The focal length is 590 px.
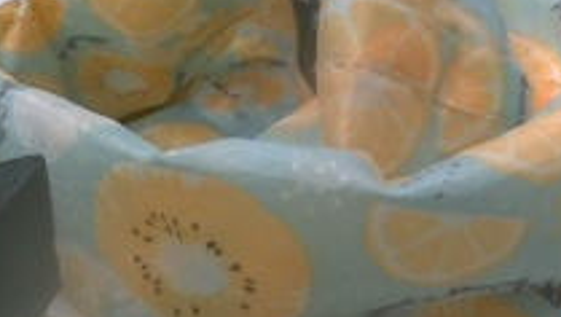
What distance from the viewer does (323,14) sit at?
0.429ft

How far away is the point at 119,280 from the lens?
0.115m

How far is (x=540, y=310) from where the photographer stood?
13.6cm

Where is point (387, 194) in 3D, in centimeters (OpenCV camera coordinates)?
(1.9, 0.6, 10.4)

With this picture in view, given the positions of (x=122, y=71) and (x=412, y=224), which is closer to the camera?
(x=412, y=224)

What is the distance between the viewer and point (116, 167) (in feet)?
0.335

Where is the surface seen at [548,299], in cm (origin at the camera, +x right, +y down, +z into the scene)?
(6.1, 3.2, 13.3)

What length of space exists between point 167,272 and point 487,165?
0.223 feet

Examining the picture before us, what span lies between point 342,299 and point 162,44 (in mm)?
176

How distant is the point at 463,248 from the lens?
0.389 feet

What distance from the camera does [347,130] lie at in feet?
0.393

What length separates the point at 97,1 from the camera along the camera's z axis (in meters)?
0.248

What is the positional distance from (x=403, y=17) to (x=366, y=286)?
2.38 inches

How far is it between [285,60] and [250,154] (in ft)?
0.595

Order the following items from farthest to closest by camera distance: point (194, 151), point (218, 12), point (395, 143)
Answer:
point (218, 12) → point (395, 143) → point (194, 151)

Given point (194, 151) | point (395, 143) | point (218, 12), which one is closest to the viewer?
point (194, 151)

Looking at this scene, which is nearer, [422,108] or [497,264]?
[497,264]

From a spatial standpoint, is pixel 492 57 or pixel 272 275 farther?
pixel 492 57

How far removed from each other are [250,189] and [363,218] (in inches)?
0.83

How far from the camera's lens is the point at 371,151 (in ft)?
0.402

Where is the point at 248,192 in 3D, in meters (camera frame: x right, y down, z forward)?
(-0.006, 0.006, 0.107)

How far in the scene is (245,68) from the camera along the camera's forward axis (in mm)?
284

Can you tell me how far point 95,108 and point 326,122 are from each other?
189 mm
